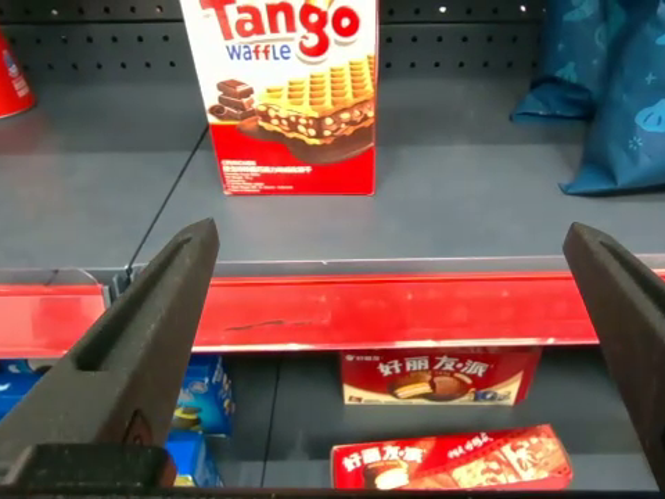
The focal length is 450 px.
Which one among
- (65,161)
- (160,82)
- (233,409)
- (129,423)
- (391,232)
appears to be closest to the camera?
(129,423)

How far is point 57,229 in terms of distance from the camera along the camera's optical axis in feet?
0.986

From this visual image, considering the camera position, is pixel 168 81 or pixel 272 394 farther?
pixel 272 394

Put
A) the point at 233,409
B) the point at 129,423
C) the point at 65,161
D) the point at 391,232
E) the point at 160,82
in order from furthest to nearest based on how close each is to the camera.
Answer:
the point at 233,409, the point at 160,82, the point at 65,161, the point at 391,232, the point at 129,423

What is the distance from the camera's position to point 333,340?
0.270 meters

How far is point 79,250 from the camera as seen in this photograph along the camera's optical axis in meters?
0.285

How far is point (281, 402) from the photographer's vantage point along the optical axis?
0.669m

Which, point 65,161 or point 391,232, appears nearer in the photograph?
point 391,232

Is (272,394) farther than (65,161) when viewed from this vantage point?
Yes

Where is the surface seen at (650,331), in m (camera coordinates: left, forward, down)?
(-0.062, 0.083, 0.016)

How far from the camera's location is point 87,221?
307 mm

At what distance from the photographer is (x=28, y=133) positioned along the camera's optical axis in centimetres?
41.2

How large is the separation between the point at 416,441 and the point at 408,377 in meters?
0.118

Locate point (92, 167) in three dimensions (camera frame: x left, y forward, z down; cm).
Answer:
(18.4, 36.0, -6.4)

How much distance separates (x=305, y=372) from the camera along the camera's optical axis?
70.3 centimetres

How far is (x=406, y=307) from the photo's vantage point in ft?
0.851

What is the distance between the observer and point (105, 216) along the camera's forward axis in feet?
1.018

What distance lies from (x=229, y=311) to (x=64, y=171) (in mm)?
195

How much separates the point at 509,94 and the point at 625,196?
19.5 centimetres

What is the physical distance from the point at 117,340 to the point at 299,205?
0.741ft

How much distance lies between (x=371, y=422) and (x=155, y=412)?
23.54 inches

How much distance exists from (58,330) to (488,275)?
0.831ft

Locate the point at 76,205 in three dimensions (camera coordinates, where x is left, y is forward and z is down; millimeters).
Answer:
(174, 321, -30)
